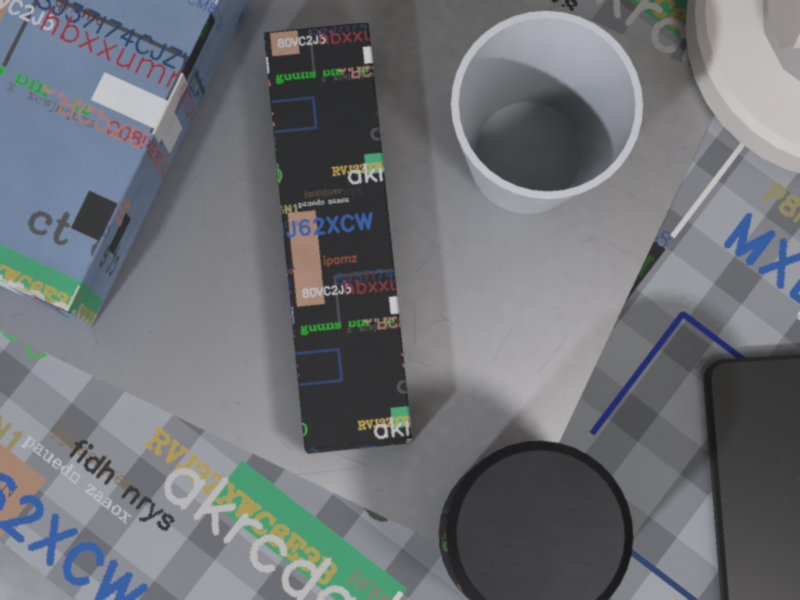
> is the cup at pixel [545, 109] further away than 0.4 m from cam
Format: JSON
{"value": true}
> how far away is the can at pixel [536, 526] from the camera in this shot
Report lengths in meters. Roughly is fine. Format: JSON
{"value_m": 0.76}
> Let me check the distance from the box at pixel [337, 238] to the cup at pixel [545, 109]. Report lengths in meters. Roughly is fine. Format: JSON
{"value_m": 0.12}
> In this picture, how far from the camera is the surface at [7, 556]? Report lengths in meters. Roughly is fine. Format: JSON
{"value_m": 1.52}
